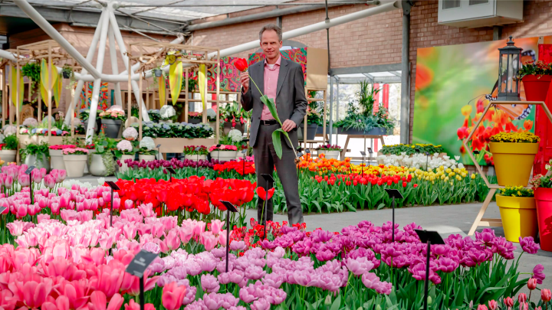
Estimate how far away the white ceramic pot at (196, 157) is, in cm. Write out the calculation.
Endpoints: (184, 158), (206, 158)
Physical size ~ 37.1 cm
Size in pixels = 206 - 184 = 22 px
Focal length ~ 560 px
Distance from the camera = focal length * physical size / size in pixels = 560 * 37.1 / 22 = 944.4 cm
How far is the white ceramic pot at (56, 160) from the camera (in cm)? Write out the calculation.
Endpoints: (56, 149), (56, 169)
Physical size ~ 32.4 cm
Size in pixels = 169 - 149 = 20 px
Distance from the camera = focal length * physical size / size in pixels = 560 * 32.4 / 20 = 907.2 cm
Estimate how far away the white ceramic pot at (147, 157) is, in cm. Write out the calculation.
Endpoints: (138, 158), (155, 157)
Physical size ~ 28.1 cm
Size in pixels = sqrt((155 - 138)**2 + (158 - 157)**2) = 17 px
Distance from the camera = focal length * physical size / size in pixels = 560 * 28.1 / 17 = 925.6 cm
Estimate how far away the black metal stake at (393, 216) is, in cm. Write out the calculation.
Endpoints: (393, 196), (393, 242)
Physical size ~ 18.0 cm
Size in pixels = 242 - 196 = 46 px
Distance from the camera = focal length * physical size / size in pixels = 560 * 18.0 / 46 = 219.1 cm
